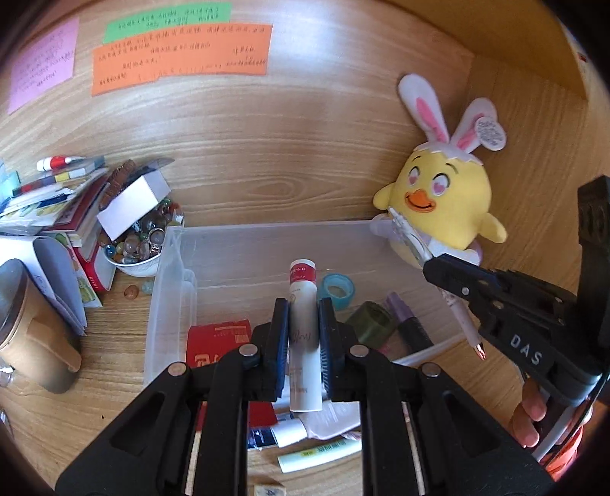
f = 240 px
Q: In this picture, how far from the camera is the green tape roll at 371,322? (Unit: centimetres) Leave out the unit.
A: 19.4
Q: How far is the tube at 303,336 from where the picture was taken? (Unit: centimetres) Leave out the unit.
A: 10.6
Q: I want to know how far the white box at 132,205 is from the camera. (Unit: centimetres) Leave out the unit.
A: 18.1
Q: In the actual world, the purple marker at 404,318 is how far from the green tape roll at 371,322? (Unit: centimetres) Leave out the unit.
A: 5.8
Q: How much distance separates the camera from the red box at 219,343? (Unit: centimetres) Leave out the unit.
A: 15.6
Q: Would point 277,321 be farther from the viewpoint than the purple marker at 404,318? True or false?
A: false
